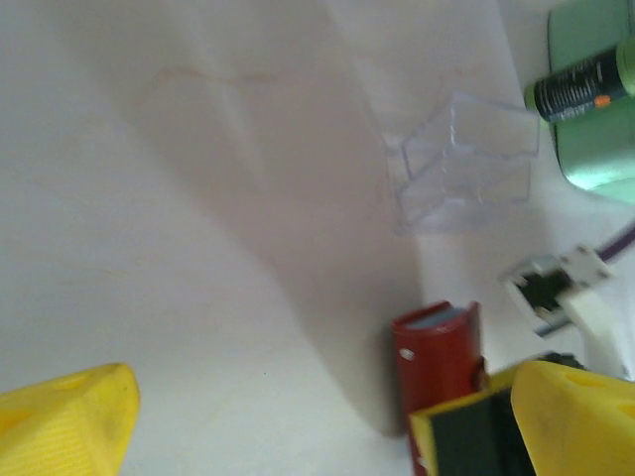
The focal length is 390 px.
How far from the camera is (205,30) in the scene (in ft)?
0.739

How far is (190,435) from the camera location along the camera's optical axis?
198 millimetres

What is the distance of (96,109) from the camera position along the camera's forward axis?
19.1cm

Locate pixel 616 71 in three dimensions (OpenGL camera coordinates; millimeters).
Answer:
(261, 145, -338)

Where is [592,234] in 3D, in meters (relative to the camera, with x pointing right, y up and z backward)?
(0.323, 0.003, -0.455)

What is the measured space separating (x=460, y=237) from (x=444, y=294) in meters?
0.052

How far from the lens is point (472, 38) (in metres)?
0.365

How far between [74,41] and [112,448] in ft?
0.627

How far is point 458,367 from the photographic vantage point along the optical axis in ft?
0.802

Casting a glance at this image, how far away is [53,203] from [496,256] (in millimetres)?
333

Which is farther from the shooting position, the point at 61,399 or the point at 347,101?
the point at 347,101

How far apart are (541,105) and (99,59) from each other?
0.391 m

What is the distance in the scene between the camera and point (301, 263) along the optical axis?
0.243m

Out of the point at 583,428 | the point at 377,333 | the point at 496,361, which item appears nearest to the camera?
the point at 583,428

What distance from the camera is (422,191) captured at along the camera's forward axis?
1.006 feet

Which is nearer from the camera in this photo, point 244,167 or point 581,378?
point 581,378

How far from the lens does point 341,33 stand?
279 mm

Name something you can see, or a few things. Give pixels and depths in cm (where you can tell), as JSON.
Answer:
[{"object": "card holder", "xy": [437, 347], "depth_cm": 23.7}, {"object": "clear plastic sleeve", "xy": [466, 164]}]
